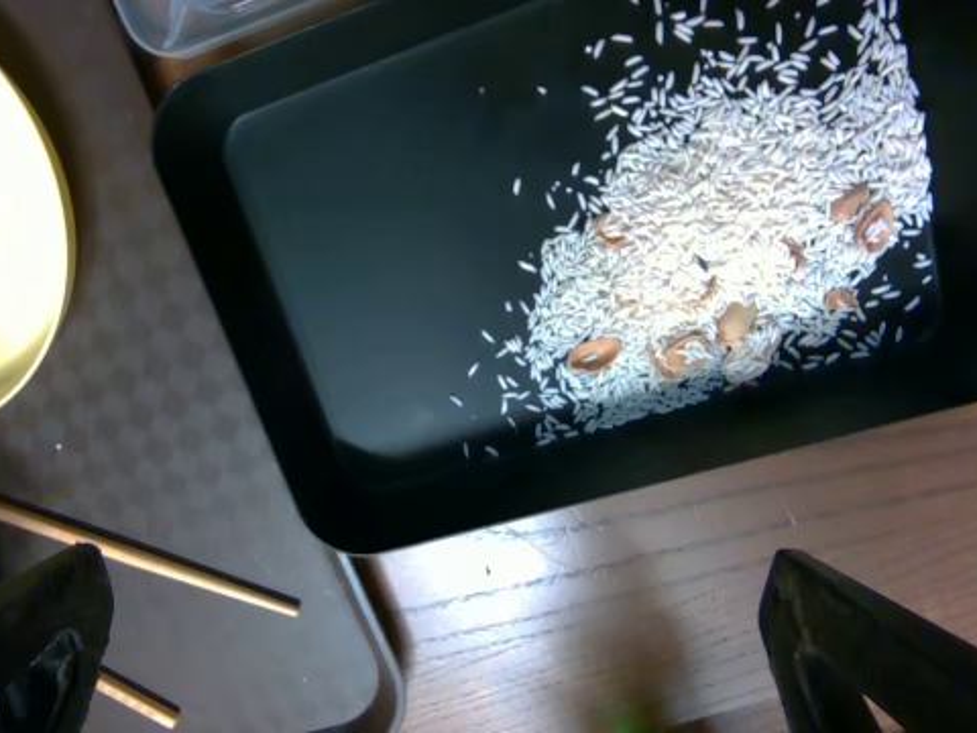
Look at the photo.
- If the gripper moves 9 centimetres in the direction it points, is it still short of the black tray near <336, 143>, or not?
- Yes.
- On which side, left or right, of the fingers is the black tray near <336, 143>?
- Left.
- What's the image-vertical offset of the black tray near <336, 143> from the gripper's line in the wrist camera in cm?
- 4 centimetres up.
